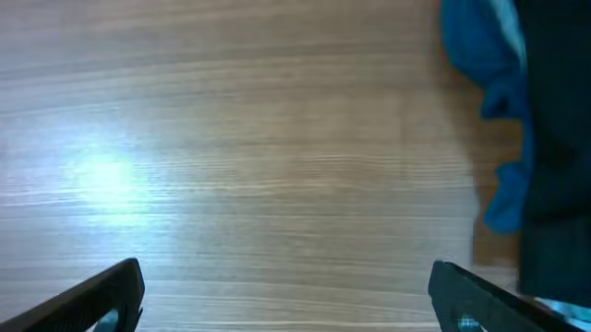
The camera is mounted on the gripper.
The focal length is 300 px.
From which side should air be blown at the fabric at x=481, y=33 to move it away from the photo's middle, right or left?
Left
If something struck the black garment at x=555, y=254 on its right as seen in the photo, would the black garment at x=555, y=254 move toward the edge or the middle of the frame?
The middle
